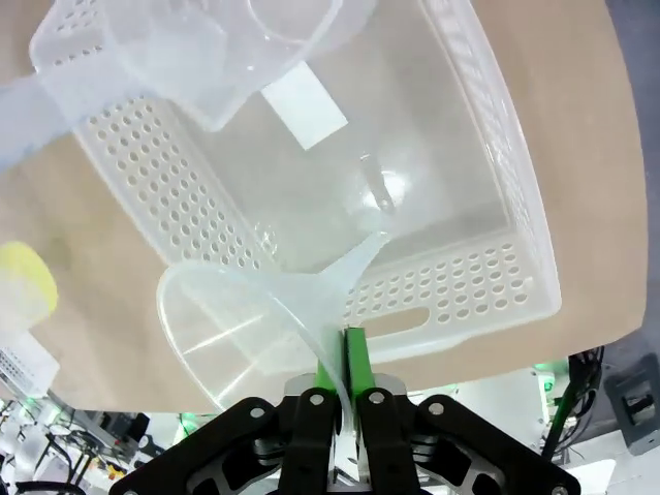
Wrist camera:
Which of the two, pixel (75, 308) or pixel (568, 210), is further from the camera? pixel (75, 308)
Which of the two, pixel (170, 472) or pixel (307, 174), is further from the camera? pixel (307, 174)
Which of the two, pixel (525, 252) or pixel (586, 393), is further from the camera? pixel (586, 393)
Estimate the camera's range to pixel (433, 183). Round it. 24 cm
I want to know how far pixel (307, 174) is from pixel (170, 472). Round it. 21 cm
